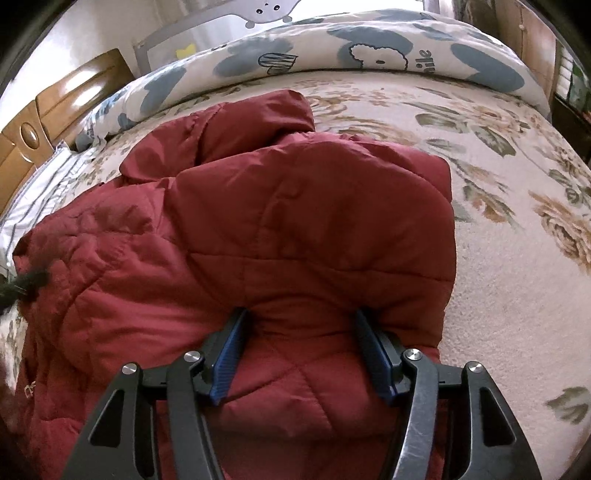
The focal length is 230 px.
Q: Depth reading at point column 233, row 322? Roughly is fine.
A: 9 centimeters
Q: How much distance lies between point column 233, row 322 and point column 341, row 89, point to point? Roughly is fine.
A: 41 centimeters
Q: Which is further into the scene, point column 204, row 182 or point column 325, row 91?
A: Point column 325, row 91
